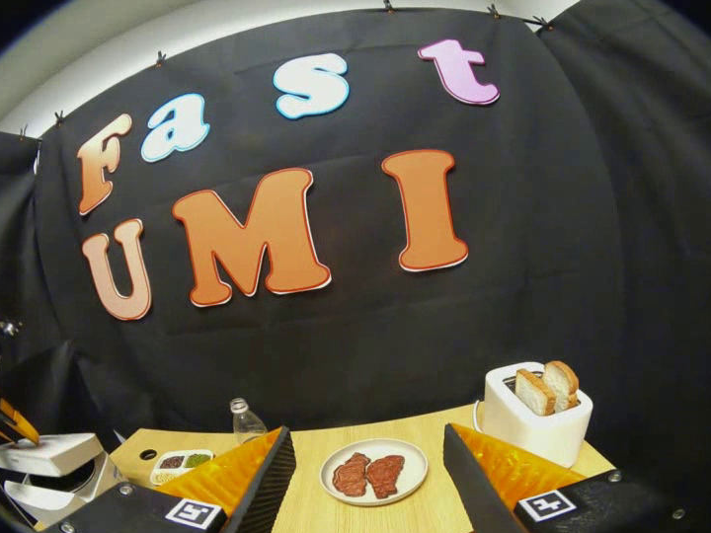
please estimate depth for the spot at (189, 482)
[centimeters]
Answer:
7.7 centimeters
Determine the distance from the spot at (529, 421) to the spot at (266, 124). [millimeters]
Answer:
867 millimeters
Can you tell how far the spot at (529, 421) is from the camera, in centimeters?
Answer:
34.0 centimeters
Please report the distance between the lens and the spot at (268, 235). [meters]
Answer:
0.711 meters
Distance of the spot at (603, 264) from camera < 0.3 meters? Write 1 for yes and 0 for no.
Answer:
0
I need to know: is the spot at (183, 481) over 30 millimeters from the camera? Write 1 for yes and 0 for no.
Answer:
1
